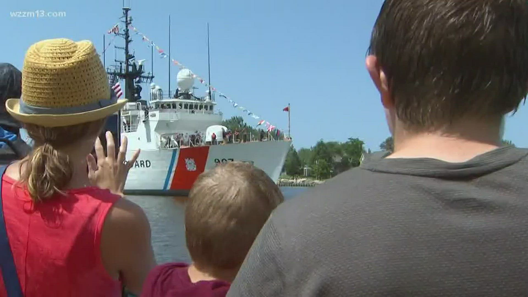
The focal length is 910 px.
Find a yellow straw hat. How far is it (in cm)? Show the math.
Pixel: (63, 86)
Opposite edges: (6, 101), (107, 83)
Span in the image = sqrt((107 - 6)**2 + (101 - 83)**2) = 103 px
Physical span ~ 25.0 cm
Distance from the camera = focal length * physical span / span in the image = 910 * 25.0 / 103 = 220.9 cm
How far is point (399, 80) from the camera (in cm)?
199.9
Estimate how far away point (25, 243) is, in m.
2.173
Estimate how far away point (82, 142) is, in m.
2.220
